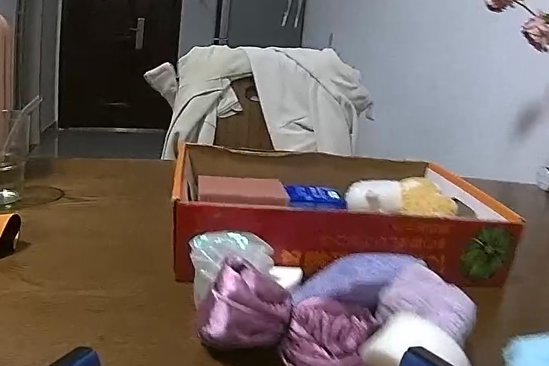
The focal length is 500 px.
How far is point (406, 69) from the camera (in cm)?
174.3
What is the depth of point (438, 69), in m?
1.520
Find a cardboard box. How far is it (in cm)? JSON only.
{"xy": [472, 246], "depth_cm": 42.1}
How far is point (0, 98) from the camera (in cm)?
57.4
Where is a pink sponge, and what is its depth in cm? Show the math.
Position in the image: (244, 190)
Endpoints: (198, 188), (286, 193)
Size in the image = sqrt((286 - 198)**2 + (193 - 188)**2) = 88 px
True size ~ 9.9 cm
Depth = focal length * true size / size in the image = 500 * 9.9 / 88 = 56.2 cm
